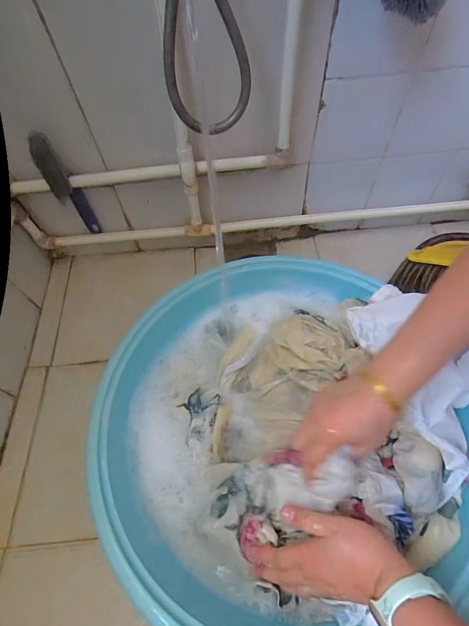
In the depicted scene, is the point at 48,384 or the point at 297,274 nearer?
the point at 297,274

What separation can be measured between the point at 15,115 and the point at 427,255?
0.810 metres

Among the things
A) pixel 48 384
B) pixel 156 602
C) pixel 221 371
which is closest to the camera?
pixel 156 602

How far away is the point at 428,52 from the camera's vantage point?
20.44 inches

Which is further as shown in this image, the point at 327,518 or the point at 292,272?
the point at 292,272

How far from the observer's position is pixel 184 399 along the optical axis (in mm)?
539

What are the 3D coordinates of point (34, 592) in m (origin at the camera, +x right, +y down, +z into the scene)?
(-0.290, 0.406, 0.480)

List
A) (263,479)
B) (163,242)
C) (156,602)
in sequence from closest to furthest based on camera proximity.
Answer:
(156,602)
(263,479)
(163,242)

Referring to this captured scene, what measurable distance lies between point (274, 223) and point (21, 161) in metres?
0.502

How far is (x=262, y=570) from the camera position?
39.3 centimetres

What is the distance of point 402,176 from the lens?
29.17 inches

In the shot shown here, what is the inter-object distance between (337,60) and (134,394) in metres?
0.618

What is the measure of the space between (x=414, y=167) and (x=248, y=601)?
2.710 ft

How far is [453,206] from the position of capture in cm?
76.1

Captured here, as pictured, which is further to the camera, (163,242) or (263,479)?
(163,242)

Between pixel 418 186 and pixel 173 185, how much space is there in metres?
0.569

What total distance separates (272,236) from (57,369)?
1.847 feet

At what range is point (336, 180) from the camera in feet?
2.380

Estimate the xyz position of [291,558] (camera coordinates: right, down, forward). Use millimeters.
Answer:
(64, 272, 366)

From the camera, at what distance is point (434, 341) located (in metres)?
0.329

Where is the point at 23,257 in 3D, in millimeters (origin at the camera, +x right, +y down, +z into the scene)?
(-451, -119, 706)

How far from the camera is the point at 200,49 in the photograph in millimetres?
449

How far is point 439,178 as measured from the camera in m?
0.760
